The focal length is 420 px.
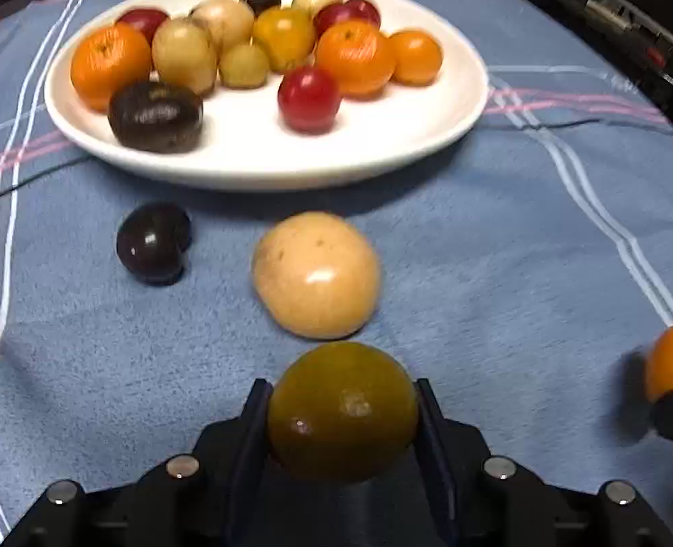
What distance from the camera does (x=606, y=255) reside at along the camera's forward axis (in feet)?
0.611

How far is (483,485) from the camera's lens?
73 mm

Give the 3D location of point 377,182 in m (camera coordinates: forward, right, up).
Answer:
(0.191, 0.019, 0.042)

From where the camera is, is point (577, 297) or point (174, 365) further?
point (577, 297)

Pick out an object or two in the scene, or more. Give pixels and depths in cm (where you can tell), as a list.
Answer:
- white oval plate (407, 137)
- olive-yellow fruit (343, 412): 9.5 cm
- pale tan fruit (316, 276): 13.1 cm
- dark plum (154, 243): 14.1 cm

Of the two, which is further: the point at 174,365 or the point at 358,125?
the point at 358,125

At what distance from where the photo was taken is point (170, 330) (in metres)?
0.142

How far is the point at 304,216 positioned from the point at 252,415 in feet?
0.240

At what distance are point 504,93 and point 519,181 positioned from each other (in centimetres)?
9.0

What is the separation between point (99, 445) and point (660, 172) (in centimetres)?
37.6

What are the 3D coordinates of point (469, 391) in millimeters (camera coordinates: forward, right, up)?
(141, 48, -42)

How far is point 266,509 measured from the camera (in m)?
0.111

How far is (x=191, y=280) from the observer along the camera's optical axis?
0.155 m

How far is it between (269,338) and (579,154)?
0.224m

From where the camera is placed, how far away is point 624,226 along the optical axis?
7.94 inches

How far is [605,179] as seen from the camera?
22.1cm

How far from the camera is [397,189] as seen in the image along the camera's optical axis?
0.190 metres

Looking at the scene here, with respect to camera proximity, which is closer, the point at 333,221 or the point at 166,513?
the point at 166,513
